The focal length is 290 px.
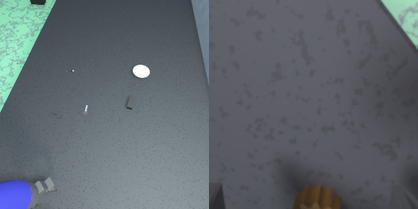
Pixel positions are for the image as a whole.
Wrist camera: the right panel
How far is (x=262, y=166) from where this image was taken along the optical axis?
169mm

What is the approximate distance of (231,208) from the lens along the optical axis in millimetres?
185

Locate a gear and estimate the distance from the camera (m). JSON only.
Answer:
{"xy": [316, 206], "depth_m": 0.153}

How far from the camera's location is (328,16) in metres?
0.13

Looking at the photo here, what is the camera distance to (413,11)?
3.088 feet
